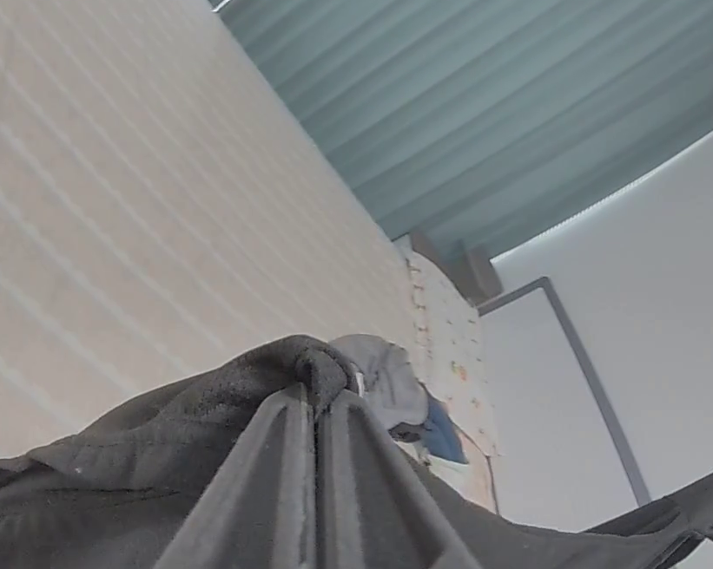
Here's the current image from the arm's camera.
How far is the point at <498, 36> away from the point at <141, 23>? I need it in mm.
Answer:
Roughly 1360 mm
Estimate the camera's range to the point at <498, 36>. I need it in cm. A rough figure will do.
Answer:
Roughly 156 cm
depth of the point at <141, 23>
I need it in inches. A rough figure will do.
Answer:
Roughly 32 in
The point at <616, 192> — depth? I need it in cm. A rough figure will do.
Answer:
Roughly 197 cm
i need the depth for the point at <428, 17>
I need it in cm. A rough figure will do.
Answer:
Roughly 152 cm
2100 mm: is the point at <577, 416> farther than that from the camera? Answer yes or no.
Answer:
No
